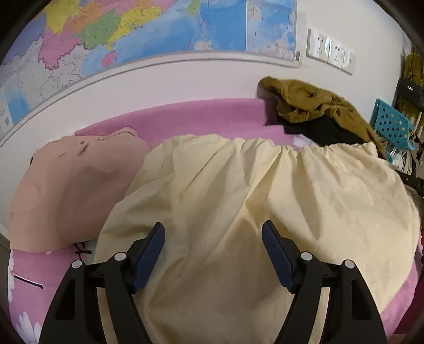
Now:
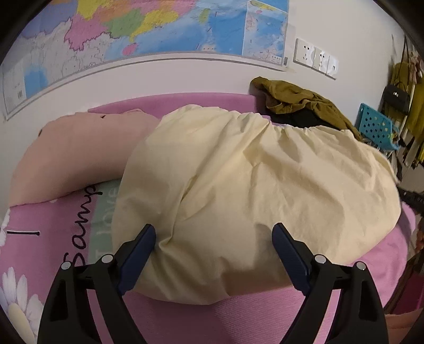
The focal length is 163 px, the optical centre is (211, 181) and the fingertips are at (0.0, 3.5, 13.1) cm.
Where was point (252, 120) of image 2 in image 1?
[259, 152]
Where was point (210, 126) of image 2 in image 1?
[208, 167]
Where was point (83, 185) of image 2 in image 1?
[73, 240]
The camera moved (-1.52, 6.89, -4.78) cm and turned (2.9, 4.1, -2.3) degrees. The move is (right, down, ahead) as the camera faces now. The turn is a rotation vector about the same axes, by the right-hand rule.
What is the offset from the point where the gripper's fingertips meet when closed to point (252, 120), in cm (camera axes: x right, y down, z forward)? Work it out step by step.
Match in image 1: (259, 152)
Lens distortion: too large to triangulate
Depth ≈ 20.8 cm
Right of the camera ≈ 5.6 cm
Down from the camera ≈ -8.5 cm
From the fingertips = (right, down, depth) − fingertips = (5.6, -8.5, 20.8) − (0.0, 3.5, 13.1) = (5.6, -12.0, 7.7) cm
If I closed now, would that point be between the fingertips? no
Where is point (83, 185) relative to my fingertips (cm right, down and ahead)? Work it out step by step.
Match in image 1: (73, 240)
Lens distortion: too large to triangulate
Depth ≈ 16.2 cm
Right of the camera ≈ -16.5 cm
Down from the camera ≈ 0.5 cm
From the fingertips = (right, down, depth) − fingertips = (-16.5, 0.5, 16.2) − (0.0, 3.5, 13.1) = (-16.5, -3.0, 3.1) cm
If I closed now, would that point be between the fingertips? no
